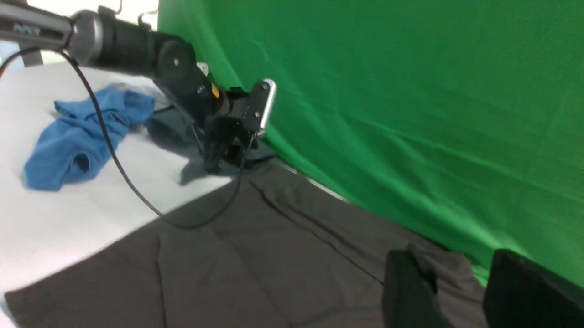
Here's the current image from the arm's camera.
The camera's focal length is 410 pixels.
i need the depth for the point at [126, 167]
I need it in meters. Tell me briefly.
The depth of the point at [126, 167] is 0.754 meters.
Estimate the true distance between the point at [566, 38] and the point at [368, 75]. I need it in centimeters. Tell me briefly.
The distance of the point at [566, 38] from the point at [368, 75] is about 28.3 centimeters.
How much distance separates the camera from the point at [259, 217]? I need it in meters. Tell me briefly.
From the lens, the point at [259, 217] is about 0.715 meters away.
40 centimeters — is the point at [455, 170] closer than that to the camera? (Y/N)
N.
